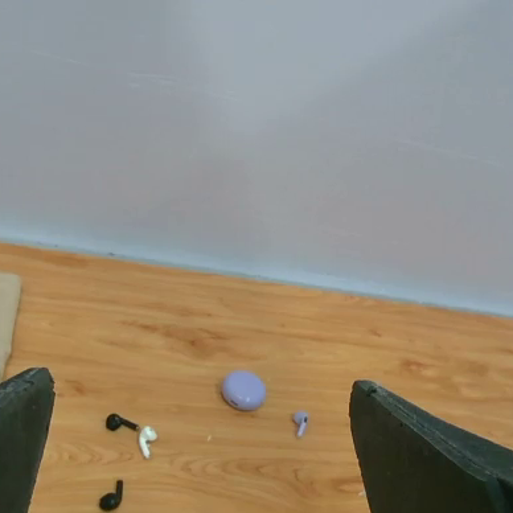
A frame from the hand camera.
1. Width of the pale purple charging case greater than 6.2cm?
no
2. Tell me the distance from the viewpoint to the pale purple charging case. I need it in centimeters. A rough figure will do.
56
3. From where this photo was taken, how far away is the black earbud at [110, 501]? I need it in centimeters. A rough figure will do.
44
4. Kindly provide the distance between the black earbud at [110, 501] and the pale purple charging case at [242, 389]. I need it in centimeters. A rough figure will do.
19
